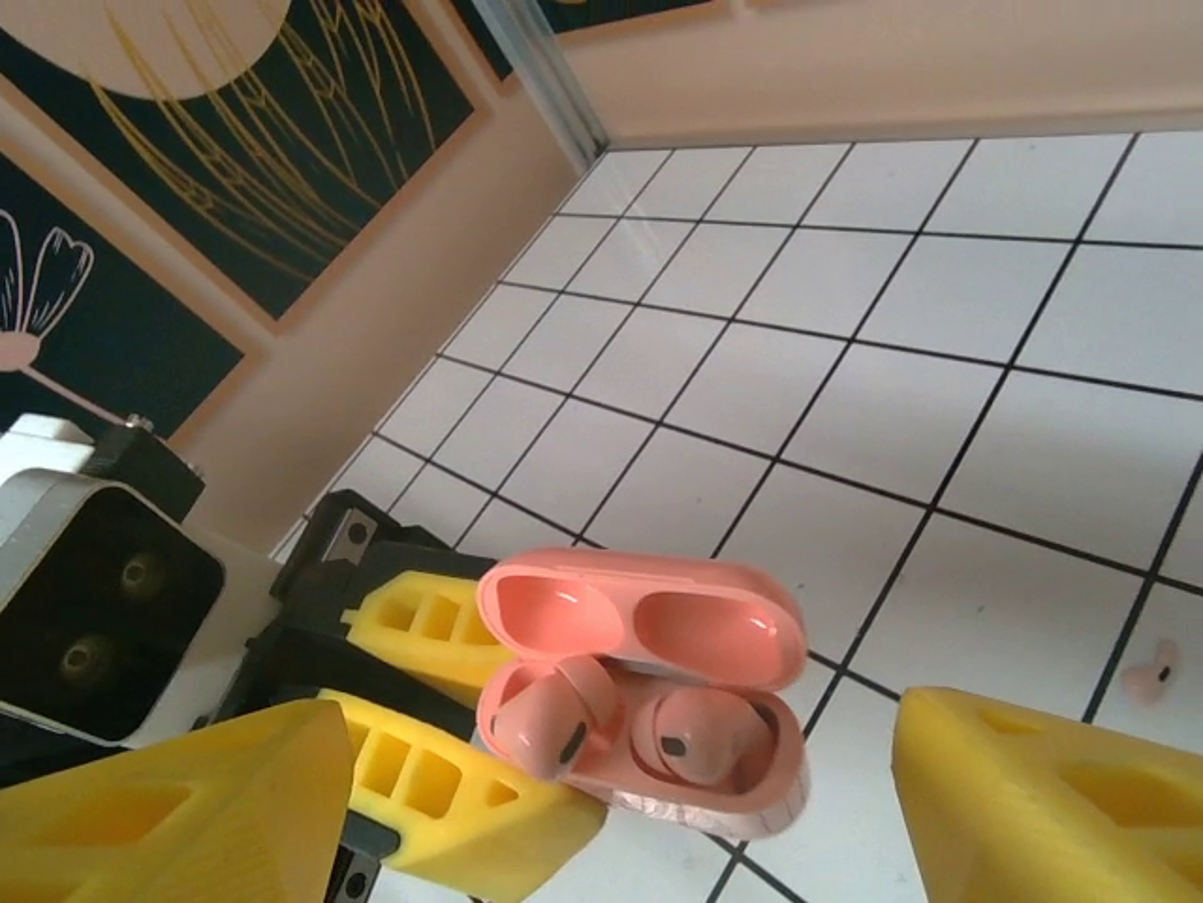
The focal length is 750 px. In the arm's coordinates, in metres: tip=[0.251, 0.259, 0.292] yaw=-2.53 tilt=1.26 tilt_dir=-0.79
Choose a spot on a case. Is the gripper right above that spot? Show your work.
Case: at (640, 621)
Spot straight below the gripper: (723, 816)
Offset right in the picture ≈ -0.005 m
Offset up in the picture ≈ 0.028 m
Picture right, in the arm's axes = (cos(yaw), sin(yaw)) = (cos(-2.53), sin(-2.53)) = (-0.819, -0.574)
Picture up, in the arm's axes = (-sin(yaw), cos(yaw)) = (0.574, -0.819)
Move = offset right · picture right + offset up · picture up = -0.005 · (-0.819, -0.574) + 0.028 · (0.574, -0.819) = (0.020, -0.020) m
Goal = tip + move = (0.251, 0.259) + (0.020, -0.020) = (0.271, 0.239) m
Distance to move = √(0.020² + (-0.020)²) = 0.028 m
Lined up (within 0.02 m)? 0.028 ≥ 0.02, so no
